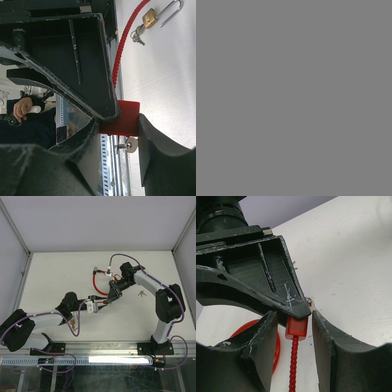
whats the distance to the padlock at (149, 18) from the gripper fingers
(A) 25 centimetres
(B) 14 centimetres
A
